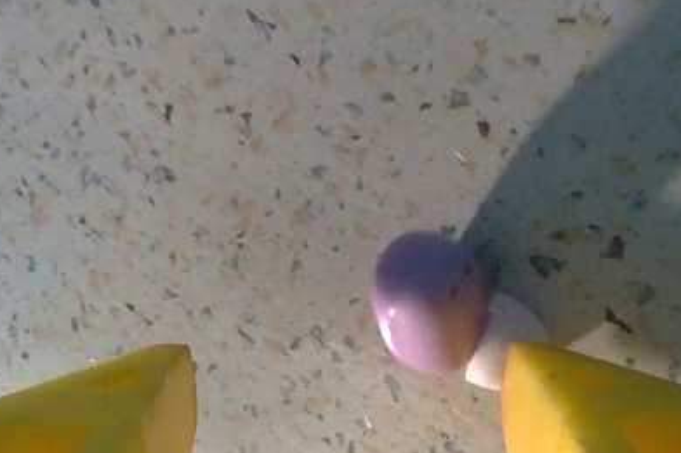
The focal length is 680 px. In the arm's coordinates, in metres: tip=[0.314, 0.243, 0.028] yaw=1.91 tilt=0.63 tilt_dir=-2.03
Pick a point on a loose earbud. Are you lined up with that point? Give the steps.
Loose earbud: at (428, 299)
Where the gripper would land if lowered vertically: (396, 341)
Offset right in the picture: about 0.009 m
Offset up in the picture: about 0.012 m
Picture right, in the arm's axes = (cos(yaw), sin(yaw)) = (cos(1.91), sin(1.91)) = (-0.333, 0.943)
Picture up, in the arm's axes = (-sin(yaw), cos(yaw)) = (-0.943, -0.333)
Move = offset right * picture right + offset up * picture up = 0.009 * (-0.333, 0.943) + 0.012 * (-0.943, -0.333) = (-0.014, 0.004) m
Goal = tip + move = (0.314, 0.243) + (-0.014, 0.004) = (0.300, 0.247) m
Distance to move = sqrt((-0.014)^2 + 0.004^2) = 0.015 m
Lined up (within 0.02 m)? 0.015 < 0.02, so yes
